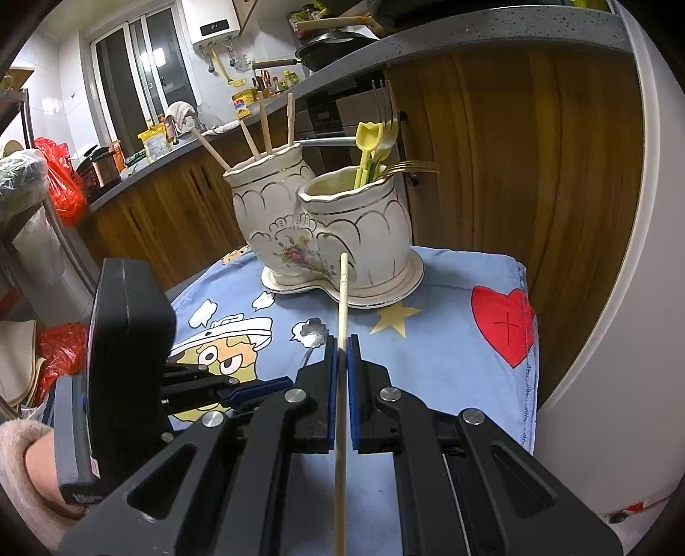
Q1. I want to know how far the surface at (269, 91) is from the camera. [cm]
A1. 132

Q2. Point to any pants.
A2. pants not found

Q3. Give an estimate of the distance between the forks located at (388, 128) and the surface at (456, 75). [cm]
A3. 23

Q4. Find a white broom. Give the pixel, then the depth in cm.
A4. not in frame

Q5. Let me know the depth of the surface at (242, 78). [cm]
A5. 130

